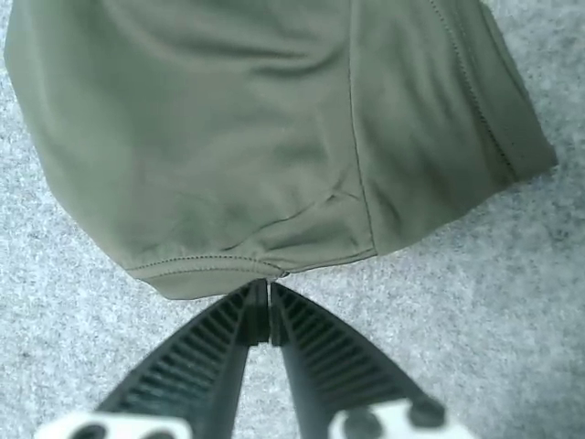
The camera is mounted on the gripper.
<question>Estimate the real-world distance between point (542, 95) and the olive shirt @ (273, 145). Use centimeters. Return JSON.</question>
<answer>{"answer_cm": 12.9}</answer>
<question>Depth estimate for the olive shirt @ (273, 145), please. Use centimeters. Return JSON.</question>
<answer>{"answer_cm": 21.9}</answer>
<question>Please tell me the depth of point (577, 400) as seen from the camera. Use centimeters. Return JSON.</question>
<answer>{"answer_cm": 19.1}</answer>
